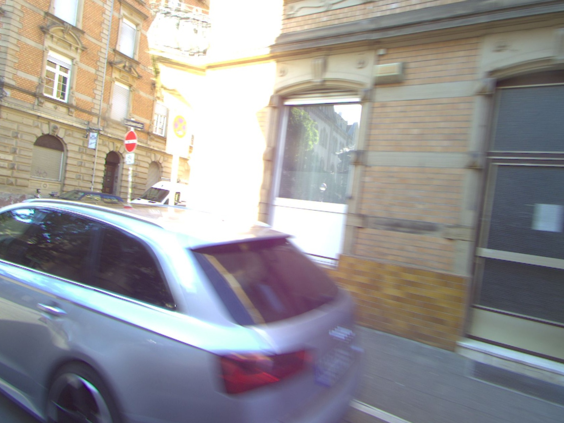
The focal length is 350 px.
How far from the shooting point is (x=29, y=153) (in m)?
15.8

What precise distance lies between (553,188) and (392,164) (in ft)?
5.91

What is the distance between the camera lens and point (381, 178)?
16.4ft

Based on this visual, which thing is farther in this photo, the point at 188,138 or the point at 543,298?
the point at 188,138

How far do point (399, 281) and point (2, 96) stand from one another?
17908mm

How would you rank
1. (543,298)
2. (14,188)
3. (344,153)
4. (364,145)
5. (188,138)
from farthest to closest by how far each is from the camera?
1. (14,188)
2. (188,138)
3. (344,153)
4. (364,145)
5. (543,298)

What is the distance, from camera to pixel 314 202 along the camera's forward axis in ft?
19.8

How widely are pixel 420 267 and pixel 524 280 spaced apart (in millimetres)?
1138

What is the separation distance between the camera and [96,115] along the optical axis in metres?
18.3

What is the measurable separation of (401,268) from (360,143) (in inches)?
71.4

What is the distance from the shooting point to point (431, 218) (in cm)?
463

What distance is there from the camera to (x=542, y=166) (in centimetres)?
428

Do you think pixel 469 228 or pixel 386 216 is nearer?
pixel 469 228

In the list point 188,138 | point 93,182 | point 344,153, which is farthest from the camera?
point 93,182

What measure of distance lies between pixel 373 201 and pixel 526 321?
225 cm

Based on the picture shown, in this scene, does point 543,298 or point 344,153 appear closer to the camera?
point 543,298

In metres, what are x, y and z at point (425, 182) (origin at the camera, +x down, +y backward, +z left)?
(-0.37, -4.70, -1.88)

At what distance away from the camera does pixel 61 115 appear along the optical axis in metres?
16.8

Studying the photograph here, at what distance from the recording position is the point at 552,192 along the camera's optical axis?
13.8 feet

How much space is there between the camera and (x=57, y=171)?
17295 millimetres

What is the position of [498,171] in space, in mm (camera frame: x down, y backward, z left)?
(-480, -4475, -2680)

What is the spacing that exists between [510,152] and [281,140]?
329cm

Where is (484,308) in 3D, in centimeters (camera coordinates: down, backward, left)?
(117, -445, -252)
